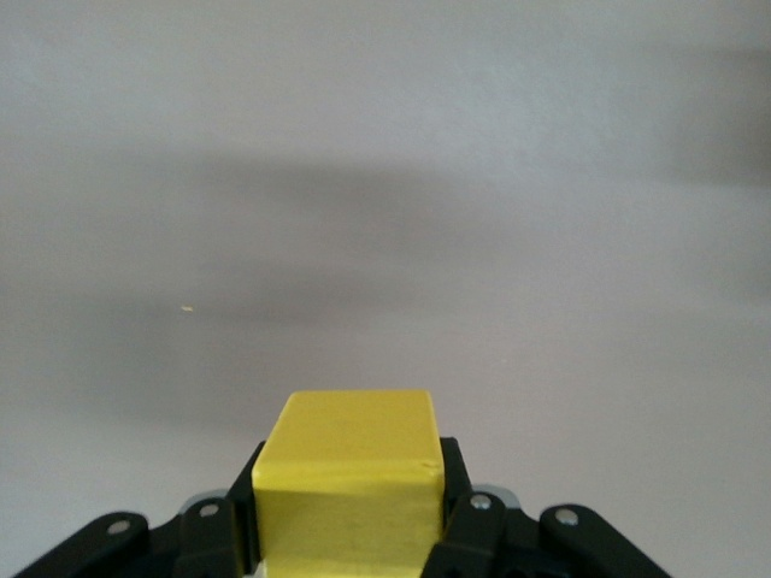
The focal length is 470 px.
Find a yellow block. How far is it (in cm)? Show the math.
Pixel: (349, 470)
Edge pixels: (253, 484), (443, 484)
Apparent span = 443 − 253 = 190 px
Physical span ≈ 4.9 cm
Distance = focal length × physical span ÷ apparent span = 470 × 4.9 ÷ 190 = 12.1 cm
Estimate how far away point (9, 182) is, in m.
0.431
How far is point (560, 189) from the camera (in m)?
0.397
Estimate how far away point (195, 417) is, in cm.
49.2
